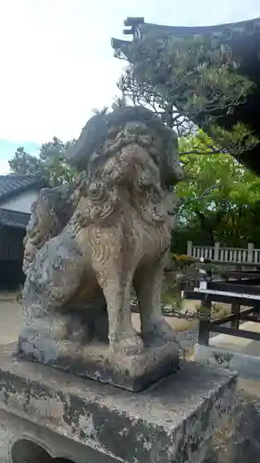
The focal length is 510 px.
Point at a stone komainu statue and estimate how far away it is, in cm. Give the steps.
Location: (102, 252)
Edge pixels: (77, 371), (132, 107)
Size in pixels = sqrt((132 - 77)^2 + (371 - 107)^2) = 270 px
Actual size ≈ 90.3 cm
Depth = focal length * actual size / size in pixels = 510 * 90.3 / 270 = 170.6 cm
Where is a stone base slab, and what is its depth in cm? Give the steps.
Location: (105, 362)
Edge pixels: (18, 353), (177, 369)
Size in pixels = sqrt((177 - 18)^2 + (369 - 353)^2) = 160 px
Actual size ≈ 53.8 cm
Depth = focal length * actual size / size in pixels = 510 * 53.8 / 160 = 171.5 cm
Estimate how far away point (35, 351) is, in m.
1.819
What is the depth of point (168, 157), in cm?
169.1
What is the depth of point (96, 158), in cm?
163.2
